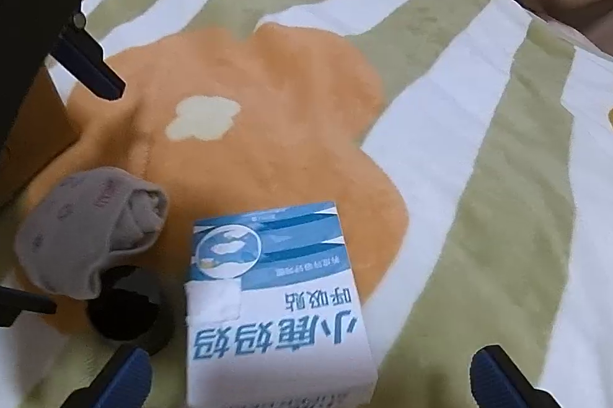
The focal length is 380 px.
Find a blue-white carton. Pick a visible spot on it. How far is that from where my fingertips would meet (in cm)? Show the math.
Where the fingertips would meet: at (309, 343), depth ≈ 12.9 cm
Blue-white carton: at (277, 340), depth ≈ 12.8 cm
Ahead = object depth − fingertip depth = 12.8 − 12.9 = -0.1 cm
Right of the fingertips ≈ -1.1 cm
Down from the fingertips ≈ -0.1 cm
Straight-line distance = √(ahead² + right² + down²) = √((-0.1)² + (-1.1)² + (-0.1)²) = 1.1 cm
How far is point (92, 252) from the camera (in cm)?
13.8
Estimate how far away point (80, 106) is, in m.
0.221
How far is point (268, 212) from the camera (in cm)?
16.5
